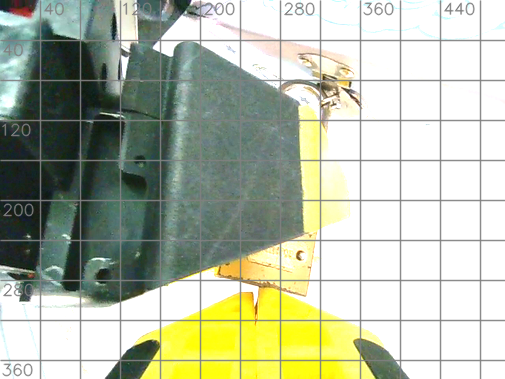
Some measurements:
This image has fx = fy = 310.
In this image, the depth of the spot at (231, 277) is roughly 9.0 centimetres.
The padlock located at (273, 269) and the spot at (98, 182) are 5.4 centimetres apart.
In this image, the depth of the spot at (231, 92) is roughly 7.5 centimetres.
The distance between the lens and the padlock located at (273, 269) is 9.4 centimetres.
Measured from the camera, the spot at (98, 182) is 6.7 centimetres away.
